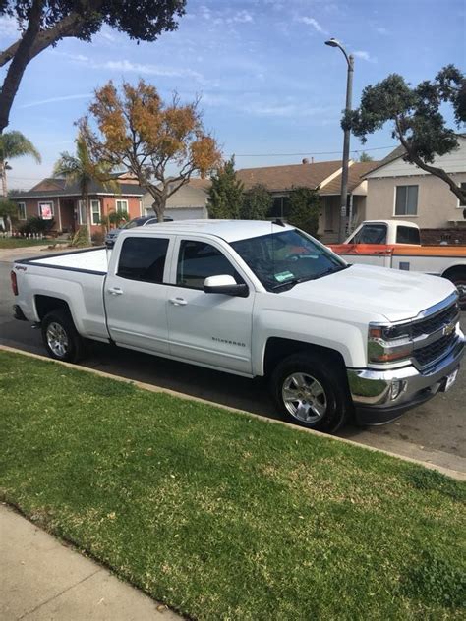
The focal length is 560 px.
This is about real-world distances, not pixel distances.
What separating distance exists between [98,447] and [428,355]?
271cm

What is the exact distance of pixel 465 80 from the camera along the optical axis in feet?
55.2

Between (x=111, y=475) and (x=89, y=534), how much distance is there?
0.64 metres

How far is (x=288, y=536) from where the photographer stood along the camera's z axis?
2.96m

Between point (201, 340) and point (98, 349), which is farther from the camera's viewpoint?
point (98, 349)

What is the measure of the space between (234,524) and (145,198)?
127 ft

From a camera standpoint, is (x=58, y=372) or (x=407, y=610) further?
(x=58, y=372)

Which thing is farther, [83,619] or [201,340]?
[201,340]

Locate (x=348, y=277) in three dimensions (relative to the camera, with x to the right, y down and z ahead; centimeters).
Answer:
(108, -31, 520)

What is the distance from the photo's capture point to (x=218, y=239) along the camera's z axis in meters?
5.30

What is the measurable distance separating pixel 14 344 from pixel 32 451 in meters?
4.59

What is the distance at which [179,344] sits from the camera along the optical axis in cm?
554

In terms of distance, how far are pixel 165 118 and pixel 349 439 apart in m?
27.3

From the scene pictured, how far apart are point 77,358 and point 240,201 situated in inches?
961

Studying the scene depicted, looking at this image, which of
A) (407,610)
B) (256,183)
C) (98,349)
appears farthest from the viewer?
(256,183)

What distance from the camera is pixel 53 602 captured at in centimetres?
258

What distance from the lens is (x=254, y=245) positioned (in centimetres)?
539

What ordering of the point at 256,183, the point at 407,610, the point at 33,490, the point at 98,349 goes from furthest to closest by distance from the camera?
the point at 256,183, the point at 98,349, the point at 33,490, the point at 407,610

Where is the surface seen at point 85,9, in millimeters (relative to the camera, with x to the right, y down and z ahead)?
(-1583, -3223, 5945)

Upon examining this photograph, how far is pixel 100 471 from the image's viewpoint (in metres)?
3.70

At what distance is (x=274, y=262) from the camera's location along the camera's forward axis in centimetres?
530

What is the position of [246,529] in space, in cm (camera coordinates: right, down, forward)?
(7, 119, 302)

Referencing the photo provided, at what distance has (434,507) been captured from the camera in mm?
3281
